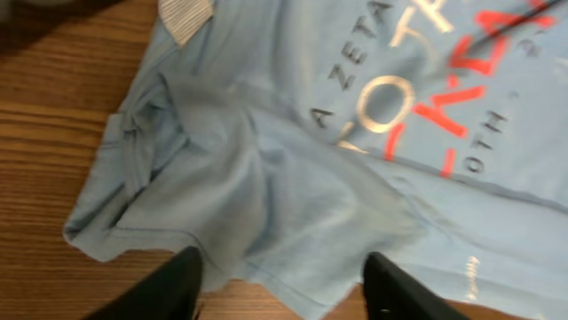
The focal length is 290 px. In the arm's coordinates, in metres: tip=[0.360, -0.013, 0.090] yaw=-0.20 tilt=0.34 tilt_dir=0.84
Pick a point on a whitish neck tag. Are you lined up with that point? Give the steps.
Whitish neck tag: at (185, 16)
Going straight down, the gripper lands at: (257, 189)
Gap right in the picture ≈ -0.039 m
Gap up in the picture ≈ 0.102 m
Picture right, in the arm's axes = (cos(yaw), sin(yaw)) = (cos(-0.20), sin(-0.20)) = (0.980, -0.199)
Picture up, in the arm's axes = (-sin(yaw), cos(yaw)) = (0.199, 0.980)
Move = gap right · picture right + gap up · picture up = -0.039 · (0.980, -0.199) + 0.102 · (0.199, 0.980) = (-0.018, 0.108) m
New position = tip + move = (0.360, -0.013) + (-0.018, 0.108) = (0.342, 0.095) m
Distance to move = √((-0.018)² + 0.108²) = 0.109 m
Lined up (within 0.02 m)? 0.109 ≥ 0.02, so no
